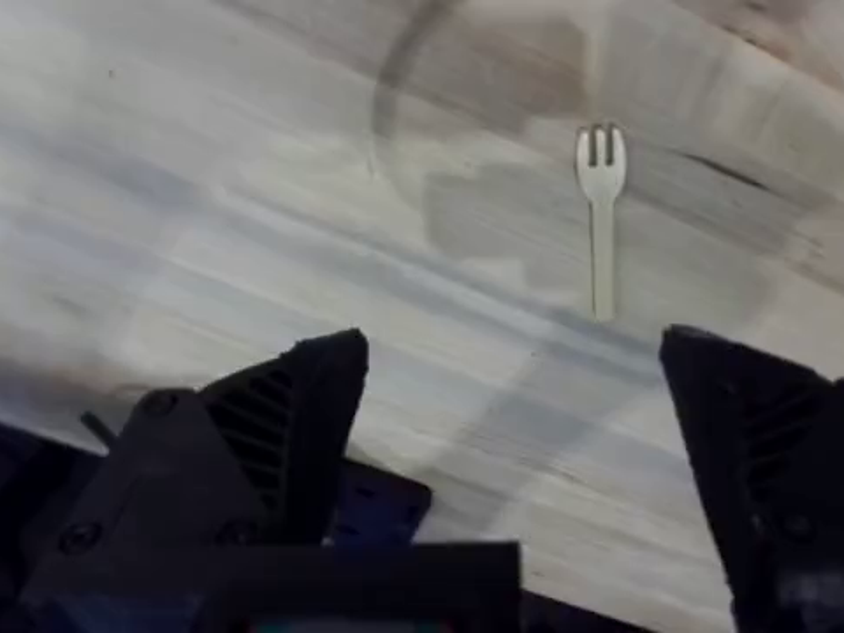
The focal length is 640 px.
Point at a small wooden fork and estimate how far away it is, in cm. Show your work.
Location: (600, 211)
Edge pixels: (601, 123), (601, 320)
Size in pixels = 320 - 123 = 197 px
Actual size: about 11.4 cm
Depth = focal length * actual size / size in pixels = 640 * 11.4 / 197 = 37.0 cm
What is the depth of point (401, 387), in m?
0.410
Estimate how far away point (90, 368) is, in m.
0.403
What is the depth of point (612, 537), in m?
0.474
